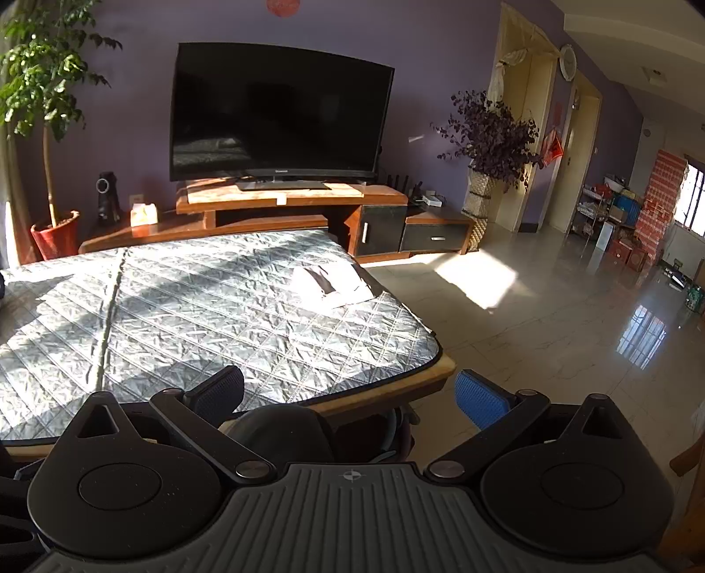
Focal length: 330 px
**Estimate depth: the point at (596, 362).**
135.7 centimeters.

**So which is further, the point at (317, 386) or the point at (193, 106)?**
The point at (193, 106).

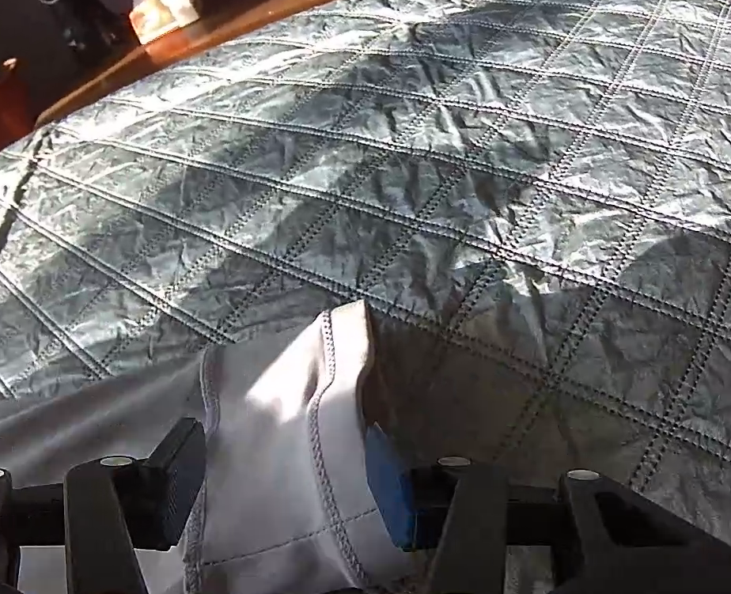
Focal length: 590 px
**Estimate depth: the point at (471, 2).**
43.9 centimeters.

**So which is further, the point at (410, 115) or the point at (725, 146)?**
The point at (410, 115).

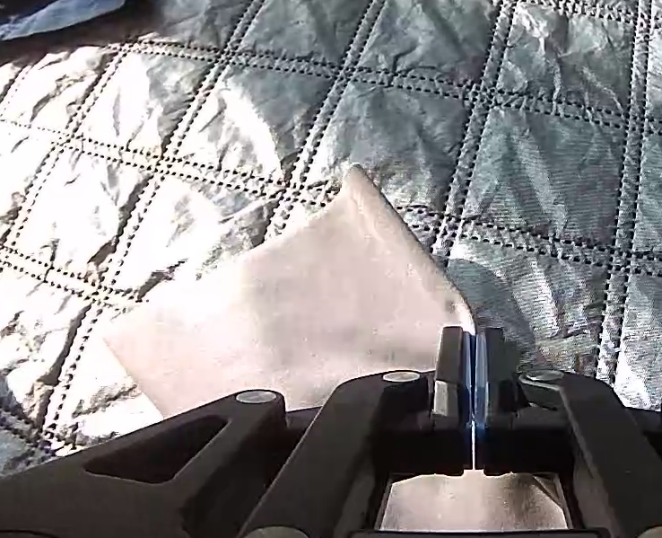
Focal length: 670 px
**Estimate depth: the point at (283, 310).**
18.9 centimeters.

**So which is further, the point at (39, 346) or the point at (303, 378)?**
The point at (39, 346).

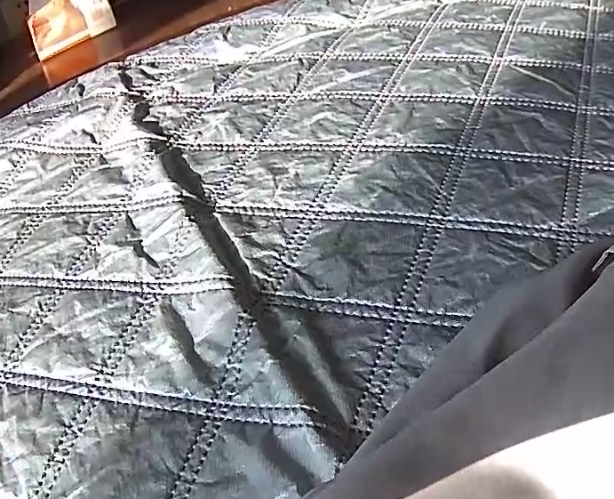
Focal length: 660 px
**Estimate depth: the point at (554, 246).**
23.1 centimeters.

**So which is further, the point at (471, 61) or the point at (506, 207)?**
The point at (471, 61).

